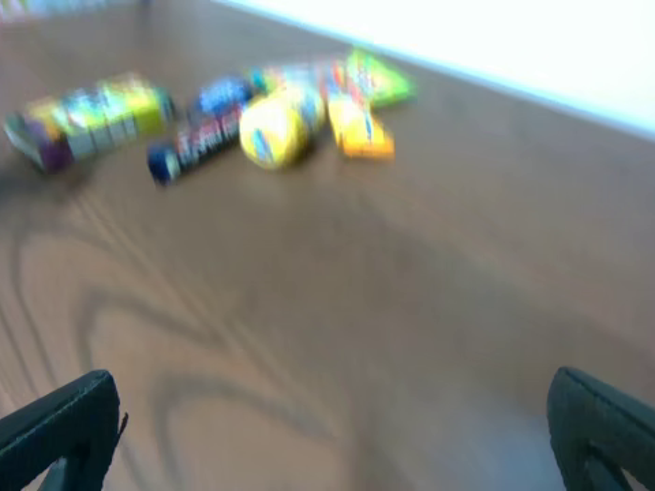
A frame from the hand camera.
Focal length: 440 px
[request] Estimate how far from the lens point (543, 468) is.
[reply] roughly 0.232 m
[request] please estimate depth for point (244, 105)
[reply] roughly 0.478 m
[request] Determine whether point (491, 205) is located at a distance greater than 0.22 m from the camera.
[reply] yes
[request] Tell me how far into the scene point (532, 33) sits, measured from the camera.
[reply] roughly 0.570 m
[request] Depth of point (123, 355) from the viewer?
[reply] roughly 0.274 m
